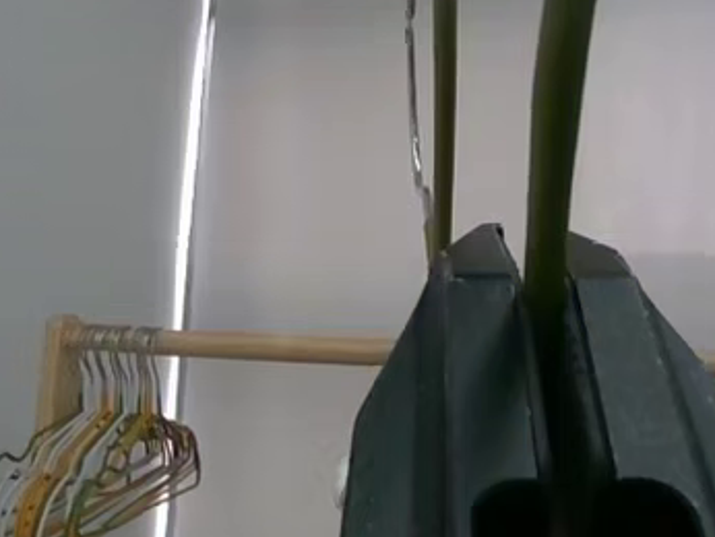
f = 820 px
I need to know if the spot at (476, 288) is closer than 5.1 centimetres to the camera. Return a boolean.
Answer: False
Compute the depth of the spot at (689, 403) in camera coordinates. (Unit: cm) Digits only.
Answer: 6.5
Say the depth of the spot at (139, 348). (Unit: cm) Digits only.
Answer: 87.5
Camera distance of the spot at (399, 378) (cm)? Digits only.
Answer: 7.1
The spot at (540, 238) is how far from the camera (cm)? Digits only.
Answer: 7.5
